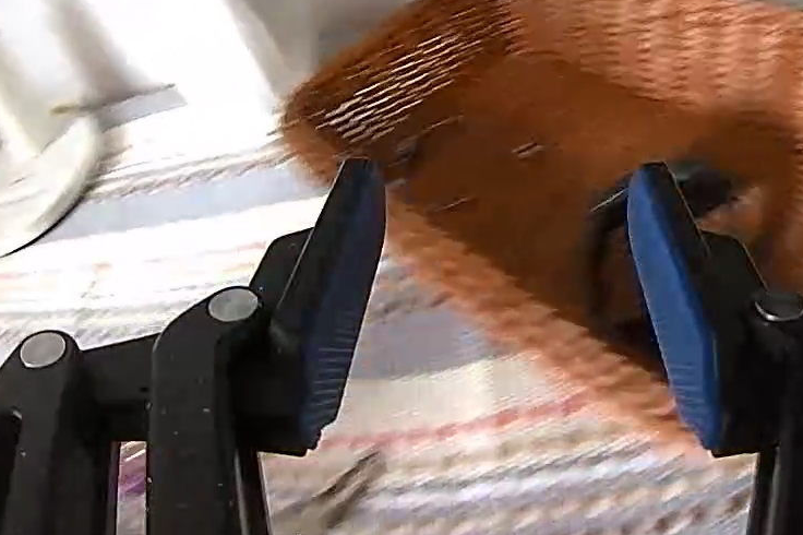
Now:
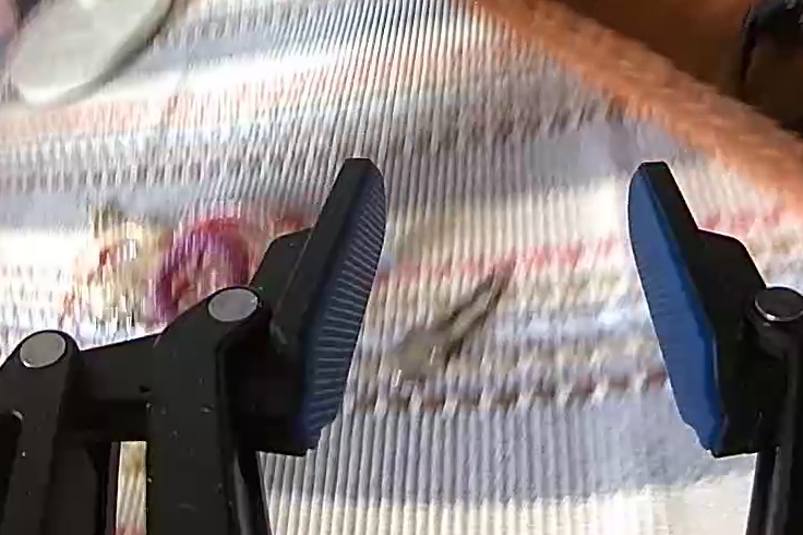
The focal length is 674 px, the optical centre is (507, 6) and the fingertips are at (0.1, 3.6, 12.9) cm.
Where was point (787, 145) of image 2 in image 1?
[611, 368]
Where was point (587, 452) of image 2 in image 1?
out of view
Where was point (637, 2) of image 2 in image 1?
[516, 178]
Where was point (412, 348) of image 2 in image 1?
[301, 513]
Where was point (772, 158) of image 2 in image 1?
[597, 380]
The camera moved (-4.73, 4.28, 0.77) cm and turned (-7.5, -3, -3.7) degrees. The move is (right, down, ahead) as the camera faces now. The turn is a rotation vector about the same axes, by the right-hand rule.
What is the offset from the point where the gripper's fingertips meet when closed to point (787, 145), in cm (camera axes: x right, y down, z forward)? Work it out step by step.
Same point in image 1: (611, 368)
Lens distortion: too large to triangulate
Depth ≈ 17.7 cm
Right of the camera ≈ 8.0 cm
Down from the camera ≈ 4.0 cm
From the fingertips = (right, down, depth) − fingertips = (8.0, 4.0, 17.7) − (0.1, 3.6, 12.9) = (7.9, 0.4, 4.8) cm
Is that point where the fingertips would close? no
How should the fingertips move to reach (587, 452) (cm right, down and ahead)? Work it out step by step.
Same point in image 1: out of view, so can't triangulate
Depth ≈ 17.7 cm
Right of the camera ≈ 2.5 cm
Down from the camera ≈ 14.0 cm
From the fingertips = (right, down, depth) − fingertips = (2.5, 14.0, 17.7) − (0.1, 3.6, 12.9) = (2.4, 10.4, 4.8) cm
Is that point where the fingertips would close? no
